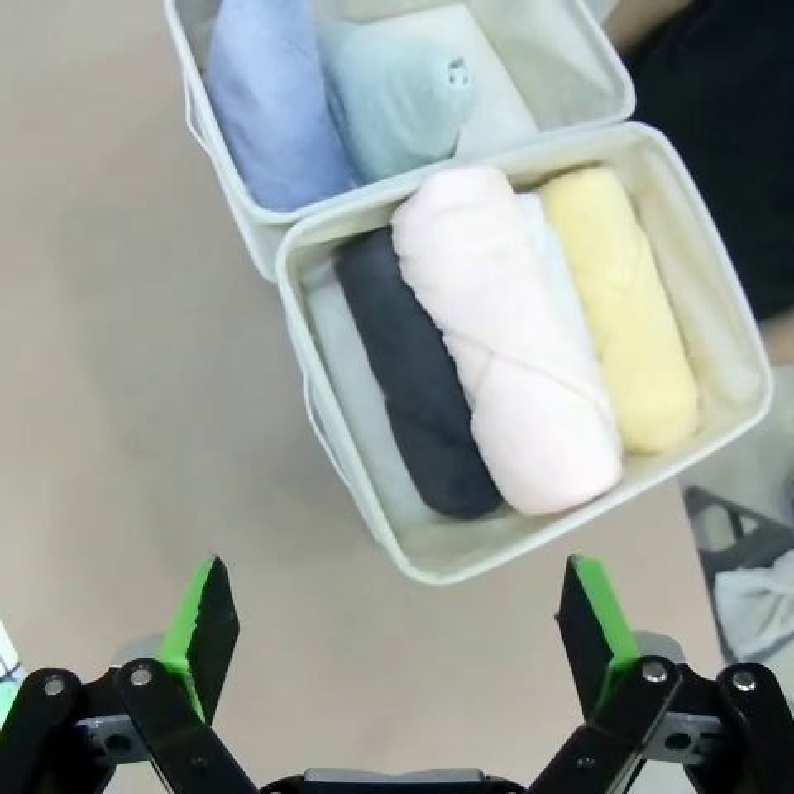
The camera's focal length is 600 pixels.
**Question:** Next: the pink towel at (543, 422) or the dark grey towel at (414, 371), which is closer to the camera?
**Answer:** The pink towel

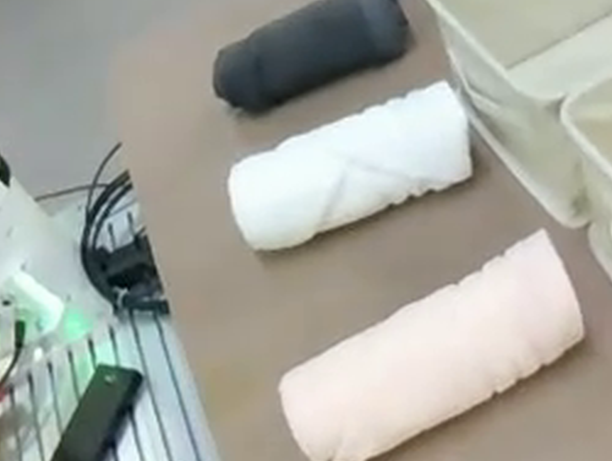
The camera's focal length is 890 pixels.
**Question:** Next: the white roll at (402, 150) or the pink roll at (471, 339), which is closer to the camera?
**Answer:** The pink roll

